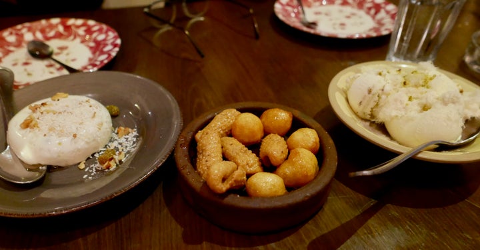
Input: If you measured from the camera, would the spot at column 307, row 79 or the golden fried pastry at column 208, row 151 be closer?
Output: the golden fried pastry at column 208, row 151
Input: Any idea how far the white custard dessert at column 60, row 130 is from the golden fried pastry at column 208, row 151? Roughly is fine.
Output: 16 centimeters
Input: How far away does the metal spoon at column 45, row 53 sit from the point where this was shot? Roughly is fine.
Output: 54 centimeters
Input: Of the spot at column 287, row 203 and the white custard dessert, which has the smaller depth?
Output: the spot at column 287, row 203
